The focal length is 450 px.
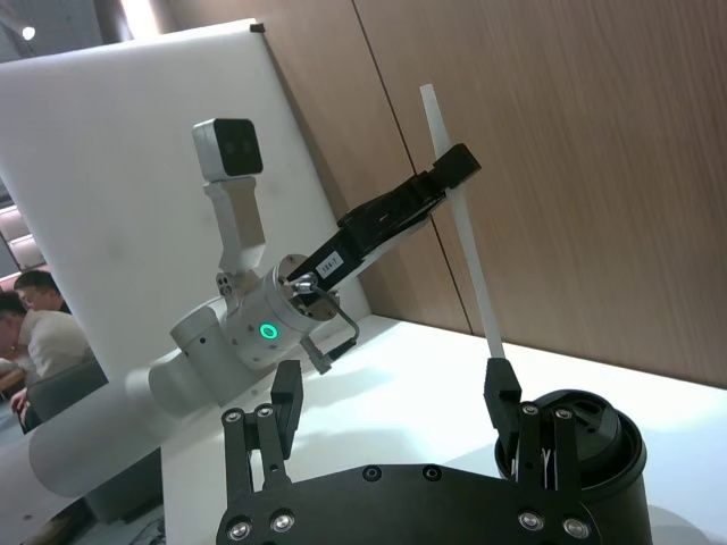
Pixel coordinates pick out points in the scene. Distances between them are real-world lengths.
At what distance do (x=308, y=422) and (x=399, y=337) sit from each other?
0.231m

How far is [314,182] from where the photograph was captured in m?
0.932

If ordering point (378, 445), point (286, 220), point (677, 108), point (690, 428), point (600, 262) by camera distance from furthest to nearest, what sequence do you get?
point (286, 220) > point (378, 445) > point (600, 262) > point (690, 428) > point (677, 108)

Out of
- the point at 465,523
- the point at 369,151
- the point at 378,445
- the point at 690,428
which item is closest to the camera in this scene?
the point at 465,523

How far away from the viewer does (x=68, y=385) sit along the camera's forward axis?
5.172ft

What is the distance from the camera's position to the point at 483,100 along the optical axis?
1.638ft

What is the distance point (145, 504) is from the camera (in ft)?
5.696

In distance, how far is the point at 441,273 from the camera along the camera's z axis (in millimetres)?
720

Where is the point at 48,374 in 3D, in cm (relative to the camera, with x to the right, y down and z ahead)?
(-113.1, 36.2, 157.6)

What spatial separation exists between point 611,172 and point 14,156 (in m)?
0.829

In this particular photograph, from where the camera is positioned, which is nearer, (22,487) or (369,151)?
(22,487)

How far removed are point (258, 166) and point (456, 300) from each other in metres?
0.461

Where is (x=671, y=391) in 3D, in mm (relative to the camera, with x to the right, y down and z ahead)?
(300, 116, 432)

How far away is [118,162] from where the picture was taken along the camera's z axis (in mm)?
758

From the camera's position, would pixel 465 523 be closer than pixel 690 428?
Yes

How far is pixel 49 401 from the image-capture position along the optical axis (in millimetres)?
1552

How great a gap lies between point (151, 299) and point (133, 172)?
0.735 feet

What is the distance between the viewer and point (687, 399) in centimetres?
41.2

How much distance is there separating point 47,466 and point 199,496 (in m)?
0.276

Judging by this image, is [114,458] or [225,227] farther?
[114,458]

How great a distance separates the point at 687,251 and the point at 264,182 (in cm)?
71.0

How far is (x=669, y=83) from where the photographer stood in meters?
0.338

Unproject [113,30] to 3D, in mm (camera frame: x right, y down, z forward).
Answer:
(-1660, -1598, 2905)
